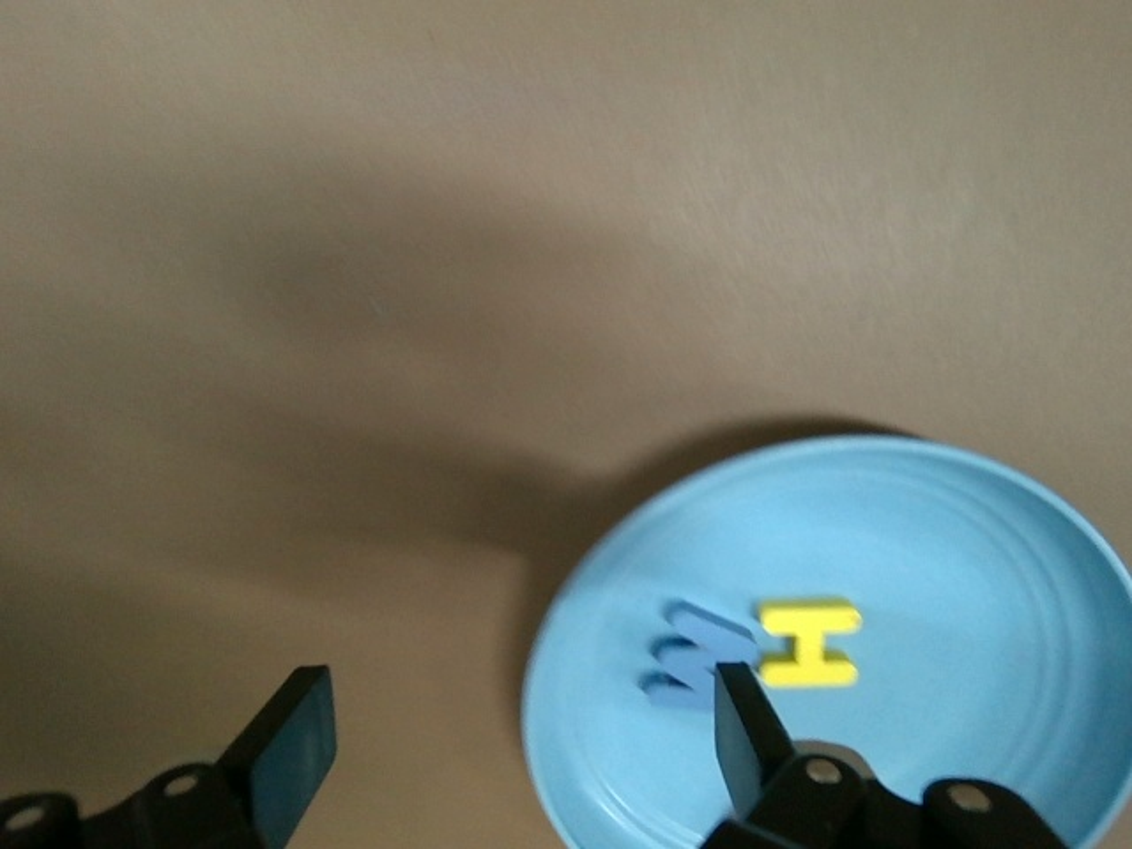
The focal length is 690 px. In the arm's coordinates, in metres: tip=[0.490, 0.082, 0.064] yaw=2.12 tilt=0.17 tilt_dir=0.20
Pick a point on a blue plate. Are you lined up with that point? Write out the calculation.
Blue plate: pixel (991, 566)
Going straight down, the gripper lands at: (547, 550)
Offset right in the picture ≈ 0.144 m
Offset up in the picture ≈ -0.002 m
Picture right, in the arm's axes = (cos(yaw), sin(yaw)) = (cos(2.12), sin(2.12)) = (-0.522, 0.853)
Picture up, in the arm's axes = (-sin(yaw), cos(yaw)) = (-0.853, -0.522)
Move = offset right × picture right + offset up × picture up = 0.144 × (-0.522, 0.853) + (-0.002) × (-0.853, -0.522) = (-0.073, 0.124) m
New position = tip + move = (0.490, 0.082) + (-0.073, 0.124) = (0.417, 0.206) m
Distance to move = √((-0.073)² + 0.124²) = 0.144 m
Lined up (within 0.02 m)? 0.144 ≥ 0.02, so no
